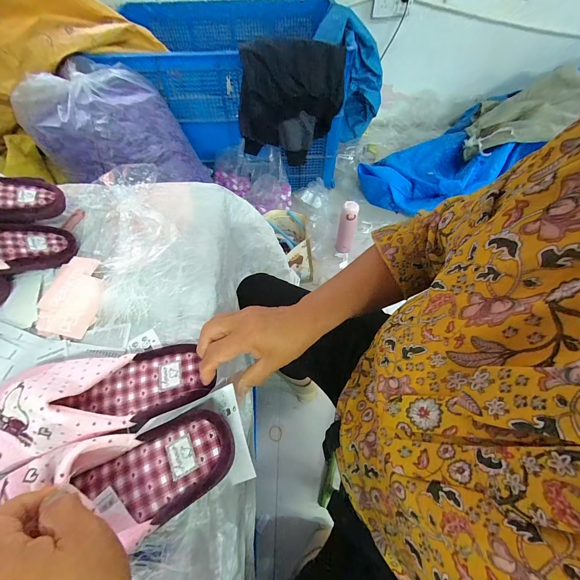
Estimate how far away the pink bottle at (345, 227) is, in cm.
108.7
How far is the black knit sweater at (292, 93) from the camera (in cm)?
100.5
